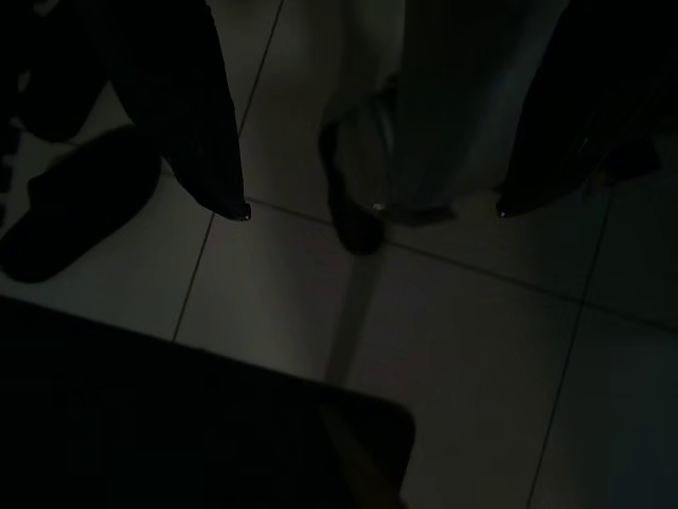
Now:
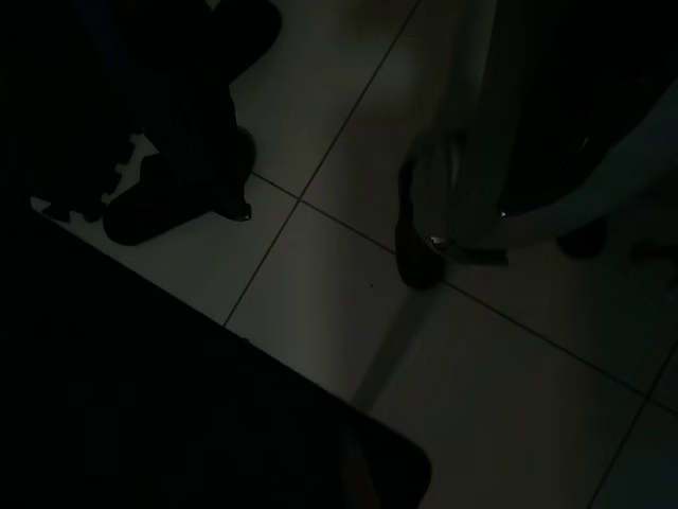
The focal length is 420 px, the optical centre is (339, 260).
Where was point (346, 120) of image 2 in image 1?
[251, 97]
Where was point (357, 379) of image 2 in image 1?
[325, 357]
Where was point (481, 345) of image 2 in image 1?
[434, 293]
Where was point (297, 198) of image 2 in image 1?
hidden
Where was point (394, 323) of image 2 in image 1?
[348, 294]
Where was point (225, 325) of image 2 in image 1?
[174, 339]
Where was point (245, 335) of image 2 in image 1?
[199, 345]
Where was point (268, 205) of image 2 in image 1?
[189, 203]
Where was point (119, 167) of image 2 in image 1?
[1, 196]
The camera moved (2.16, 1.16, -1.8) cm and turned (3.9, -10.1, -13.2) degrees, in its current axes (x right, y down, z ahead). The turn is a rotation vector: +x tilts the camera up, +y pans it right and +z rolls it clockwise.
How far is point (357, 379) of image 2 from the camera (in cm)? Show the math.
In image 1: (325, 357)
Lens distortion: small
With the camera's turn undone = (325, 357) rotated by (-3.9, 10.1, 13.2) degrees = (373, 391)
Disparity in x = 373 - 357 = 16 px
Pixels from centre = 373 - 339 = 34 px
Depth = (focal length * move right - pixels from centre * move ahead) / disparity = (420 * 2.16 - 34 * (-1.8)) / 16 = (907.2 - (-61.2)) / 16 = 968.4 / 16 = 60.5 cm
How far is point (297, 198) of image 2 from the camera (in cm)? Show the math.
In image 1: hidden, so can't triangulate
Depth ≈ 64.5 cm
